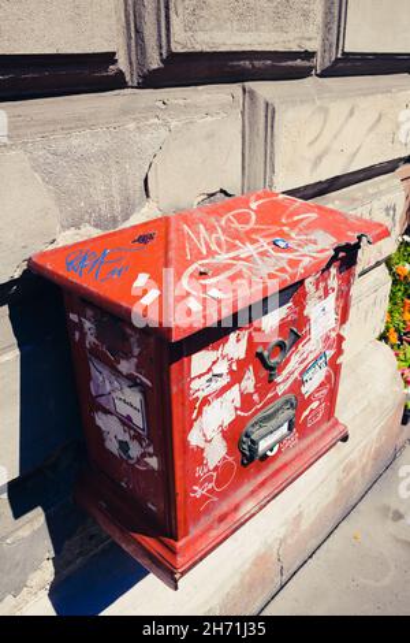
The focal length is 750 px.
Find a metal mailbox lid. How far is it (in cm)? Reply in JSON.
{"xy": [204, 259], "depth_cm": 115.4}
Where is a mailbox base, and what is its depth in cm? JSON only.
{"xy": [201, 539], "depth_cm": 126.4}
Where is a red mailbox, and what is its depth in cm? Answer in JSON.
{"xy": [205, 365], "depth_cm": 113.3}
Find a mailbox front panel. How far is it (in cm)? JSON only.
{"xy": [263, 400], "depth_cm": 127.8}
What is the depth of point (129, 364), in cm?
116.1
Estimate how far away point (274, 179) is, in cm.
160.6
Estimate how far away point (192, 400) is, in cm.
113.9
